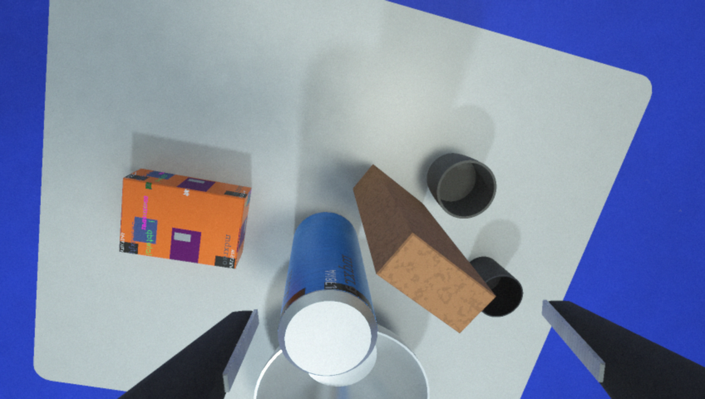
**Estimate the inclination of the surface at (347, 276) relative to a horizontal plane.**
90°.

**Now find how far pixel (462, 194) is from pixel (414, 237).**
163 millimetres.

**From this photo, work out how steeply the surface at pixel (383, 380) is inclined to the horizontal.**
49°.

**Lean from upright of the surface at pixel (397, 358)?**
37°.

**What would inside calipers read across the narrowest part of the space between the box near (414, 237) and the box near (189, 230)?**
80 millimetres.

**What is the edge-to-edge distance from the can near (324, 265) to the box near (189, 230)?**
39 millimetres.

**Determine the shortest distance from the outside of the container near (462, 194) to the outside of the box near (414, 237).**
9 millimetres.

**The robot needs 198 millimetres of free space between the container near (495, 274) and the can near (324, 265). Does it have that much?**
No.

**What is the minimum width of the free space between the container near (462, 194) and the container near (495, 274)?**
53 millimetres.

